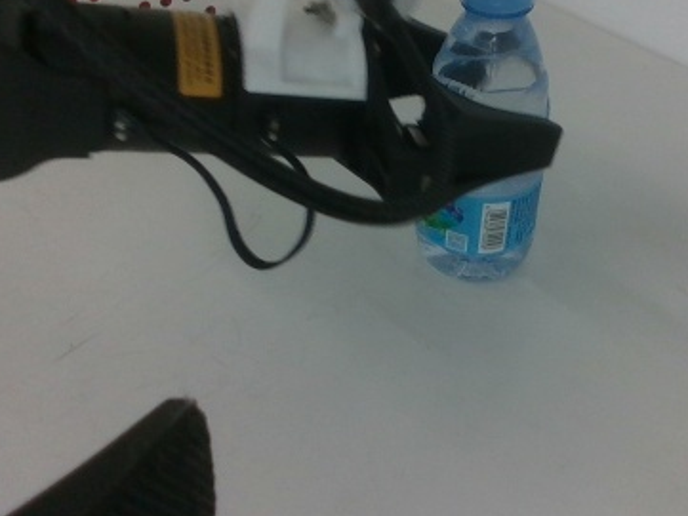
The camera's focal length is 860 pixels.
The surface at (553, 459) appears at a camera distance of 375 mm.
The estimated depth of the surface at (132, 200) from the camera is 518 mm.
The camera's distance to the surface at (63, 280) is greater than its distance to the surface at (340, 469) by 93 mm.
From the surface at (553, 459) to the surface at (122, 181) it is 304 mm.
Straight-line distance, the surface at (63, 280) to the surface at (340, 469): 190 mm.
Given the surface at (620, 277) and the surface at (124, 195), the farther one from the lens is the surface at (124, 195).
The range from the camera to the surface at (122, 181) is 531 mm.
